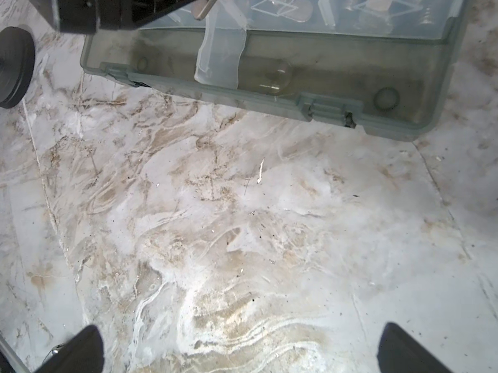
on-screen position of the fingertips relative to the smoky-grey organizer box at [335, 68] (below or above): below
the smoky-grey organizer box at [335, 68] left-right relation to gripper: right
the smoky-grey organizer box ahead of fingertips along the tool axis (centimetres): 15.7
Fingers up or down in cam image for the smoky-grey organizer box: up
